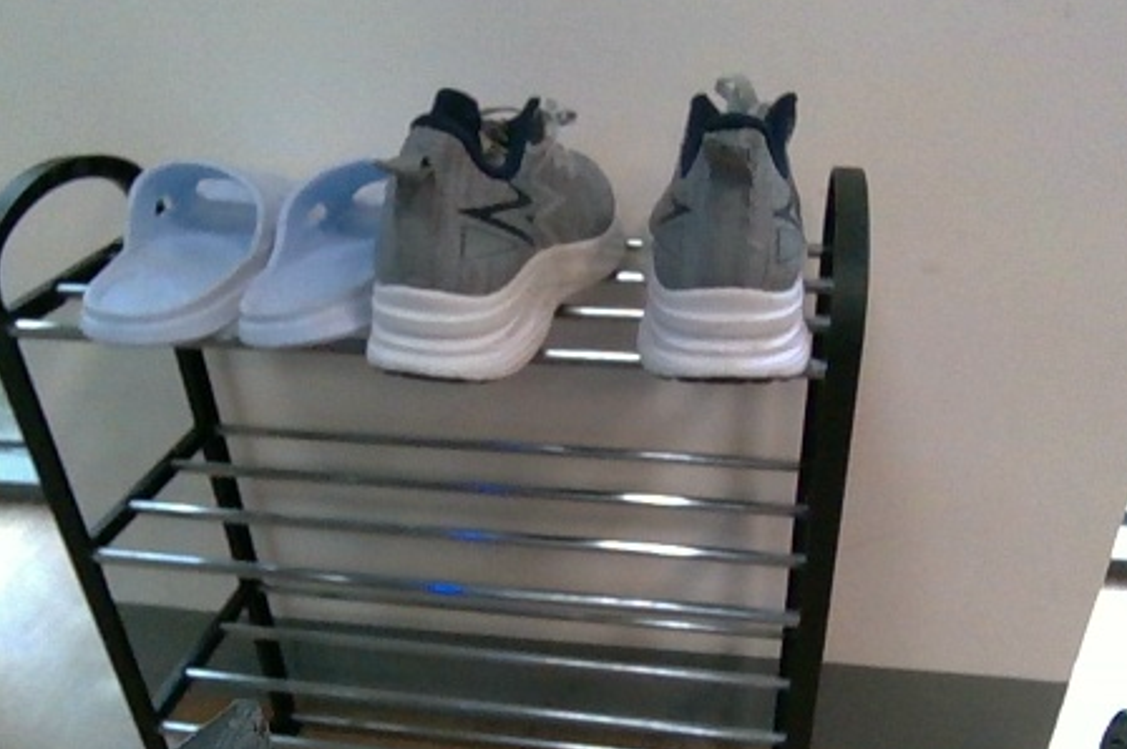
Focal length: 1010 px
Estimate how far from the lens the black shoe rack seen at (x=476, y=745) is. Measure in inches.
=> I'd estimate 39.0 inches.
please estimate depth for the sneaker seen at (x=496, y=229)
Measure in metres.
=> It's about 0.486 metres away.
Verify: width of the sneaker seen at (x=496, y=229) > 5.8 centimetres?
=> Yes.
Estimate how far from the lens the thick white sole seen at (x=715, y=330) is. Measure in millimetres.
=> About 476 millimetres.
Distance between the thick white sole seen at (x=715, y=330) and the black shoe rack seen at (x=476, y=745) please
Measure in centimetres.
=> Best guess: 62.9 centimetres.
